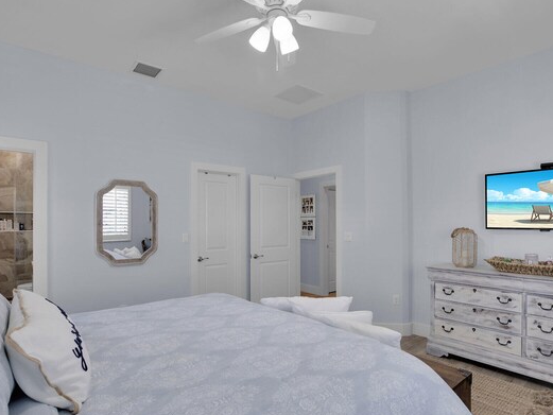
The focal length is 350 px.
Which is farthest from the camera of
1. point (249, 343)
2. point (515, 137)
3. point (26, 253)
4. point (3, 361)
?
point (26, 253)

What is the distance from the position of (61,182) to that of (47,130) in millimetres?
471

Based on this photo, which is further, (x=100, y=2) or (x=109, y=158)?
(x=109, y=158)

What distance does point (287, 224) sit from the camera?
4.85 m

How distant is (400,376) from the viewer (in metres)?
1.29

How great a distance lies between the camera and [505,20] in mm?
2644

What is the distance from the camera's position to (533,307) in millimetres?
2682

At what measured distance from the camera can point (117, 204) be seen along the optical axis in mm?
3532

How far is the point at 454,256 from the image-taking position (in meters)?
3.42

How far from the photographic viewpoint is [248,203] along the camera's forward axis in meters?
4.52

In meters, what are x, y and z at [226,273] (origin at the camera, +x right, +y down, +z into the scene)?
(-0.62, 0.82, 4.37)

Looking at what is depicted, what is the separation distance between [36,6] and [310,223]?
4.85 meters

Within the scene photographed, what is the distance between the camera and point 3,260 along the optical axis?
4.97 meters

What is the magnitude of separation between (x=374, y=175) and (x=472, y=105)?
46.7 inches

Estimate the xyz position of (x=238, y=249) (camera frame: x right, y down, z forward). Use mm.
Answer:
(-480, 536, 4423)

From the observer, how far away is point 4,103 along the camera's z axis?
299 centimetres

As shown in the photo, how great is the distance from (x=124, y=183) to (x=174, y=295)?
4.31ft

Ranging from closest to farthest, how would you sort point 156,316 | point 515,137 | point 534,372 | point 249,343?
point 249,343, point 156,316, point 534,372, point 515,137

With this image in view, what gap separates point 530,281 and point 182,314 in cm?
260

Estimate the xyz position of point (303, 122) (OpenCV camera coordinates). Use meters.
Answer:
(0.37, -1.16, 4.87)

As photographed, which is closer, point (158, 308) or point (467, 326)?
point (158, 308)

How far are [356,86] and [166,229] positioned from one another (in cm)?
260

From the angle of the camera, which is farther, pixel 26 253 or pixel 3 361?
pixel 26 253
